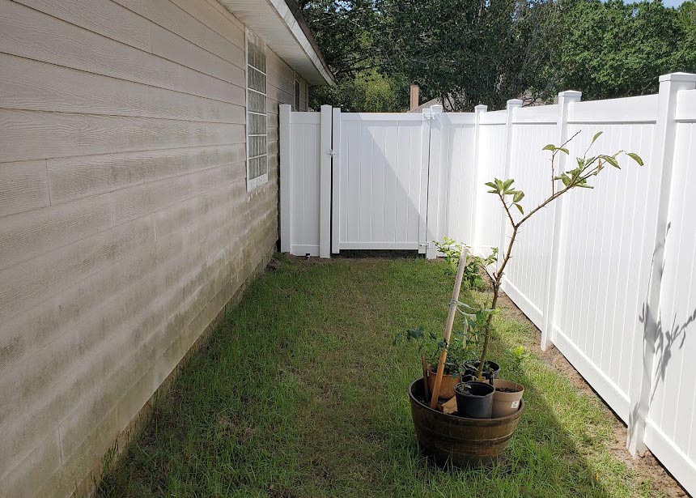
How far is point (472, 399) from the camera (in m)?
2.928
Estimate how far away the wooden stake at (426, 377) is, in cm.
317.4
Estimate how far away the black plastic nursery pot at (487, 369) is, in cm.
330.7
